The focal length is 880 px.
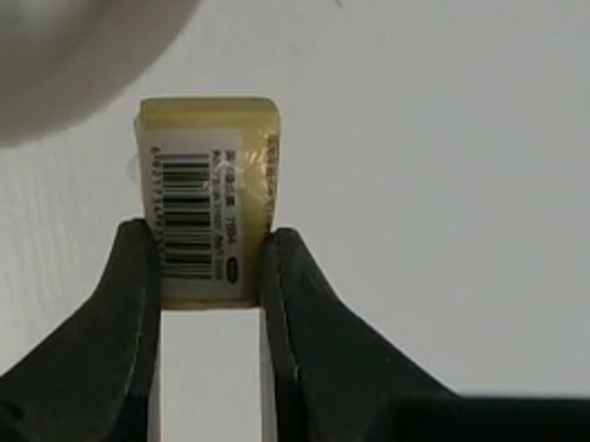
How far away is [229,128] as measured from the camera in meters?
0.134

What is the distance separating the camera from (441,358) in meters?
0.408

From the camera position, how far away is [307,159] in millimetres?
354

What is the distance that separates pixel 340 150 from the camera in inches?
14.26

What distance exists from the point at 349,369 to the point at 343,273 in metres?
0.287

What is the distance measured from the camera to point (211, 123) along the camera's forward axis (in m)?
0.133

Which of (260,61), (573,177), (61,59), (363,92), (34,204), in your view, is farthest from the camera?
(573,177)

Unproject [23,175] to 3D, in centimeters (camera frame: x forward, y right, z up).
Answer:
(29.6, -9.3, 1.6)

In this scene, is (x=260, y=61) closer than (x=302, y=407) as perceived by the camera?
No

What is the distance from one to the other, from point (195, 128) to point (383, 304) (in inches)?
10.37

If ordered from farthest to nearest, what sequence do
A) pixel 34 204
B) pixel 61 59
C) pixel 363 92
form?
pixel 363 92
pixel 34 204
pixel 61 59

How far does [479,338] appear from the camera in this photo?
419 mm

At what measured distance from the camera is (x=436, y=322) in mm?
404

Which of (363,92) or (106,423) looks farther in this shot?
(363,92)

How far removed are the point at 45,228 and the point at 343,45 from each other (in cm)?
13.9

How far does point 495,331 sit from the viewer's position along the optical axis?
1.389ft

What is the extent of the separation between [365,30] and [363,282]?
0.106 metres

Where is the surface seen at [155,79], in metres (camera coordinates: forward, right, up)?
(0.315, -0.051, 0.052)

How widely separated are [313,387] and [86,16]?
18.6 cm

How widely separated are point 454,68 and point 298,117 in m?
0.082

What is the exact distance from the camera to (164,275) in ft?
0.380

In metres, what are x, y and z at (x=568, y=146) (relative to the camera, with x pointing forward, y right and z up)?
(0.430, 0.131, 0.037)
